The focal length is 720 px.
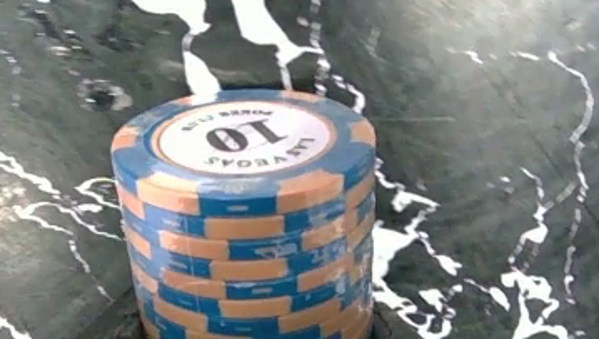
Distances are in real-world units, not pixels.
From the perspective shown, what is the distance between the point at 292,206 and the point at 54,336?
8.2cm

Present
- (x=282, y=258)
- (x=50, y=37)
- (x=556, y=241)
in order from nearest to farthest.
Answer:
1. (x=282, y=258)
2. (x=50, y=37)
3. (x=556, y=241)

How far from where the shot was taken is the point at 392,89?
0.428 ft

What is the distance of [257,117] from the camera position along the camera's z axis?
115mm

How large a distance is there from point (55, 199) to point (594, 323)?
0.378 feet

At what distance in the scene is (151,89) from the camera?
0.129 metres

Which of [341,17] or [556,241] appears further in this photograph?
[556,241]

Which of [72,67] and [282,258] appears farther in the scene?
[72,67]

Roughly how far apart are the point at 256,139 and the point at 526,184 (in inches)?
2.34

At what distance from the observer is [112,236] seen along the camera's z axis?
141 mm

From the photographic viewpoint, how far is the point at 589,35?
0.128m

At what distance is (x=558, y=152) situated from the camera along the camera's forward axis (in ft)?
0.450

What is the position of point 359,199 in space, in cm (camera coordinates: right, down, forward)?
(0.8, 0.4, 10.3)

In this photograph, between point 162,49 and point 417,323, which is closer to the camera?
point 162,49

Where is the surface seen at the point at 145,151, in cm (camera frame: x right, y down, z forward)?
(-2.2, -0.3, 10.5)

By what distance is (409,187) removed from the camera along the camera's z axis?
139mm

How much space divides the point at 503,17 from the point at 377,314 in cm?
5.6

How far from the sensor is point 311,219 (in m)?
0.097

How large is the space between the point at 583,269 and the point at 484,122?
41 mm

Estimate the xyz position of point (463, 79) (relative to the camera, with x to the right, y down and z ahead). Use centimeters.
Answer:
(2.9, -1.6, 13.0)

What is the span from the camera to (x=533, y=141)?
0.136m

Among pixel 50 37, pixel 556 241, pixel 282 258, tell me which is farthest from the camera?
pixel 556 241
